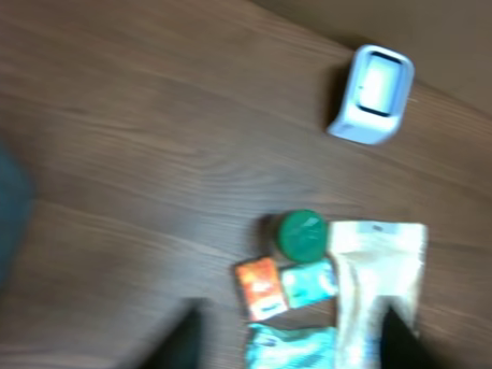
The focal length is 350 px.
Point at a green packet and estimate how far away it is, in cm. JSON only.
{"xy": [289, 354], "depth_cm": 45.8}
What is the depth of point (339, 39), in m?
0.575
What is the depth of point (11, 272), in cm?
39.7
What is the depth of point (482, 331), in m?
0.600
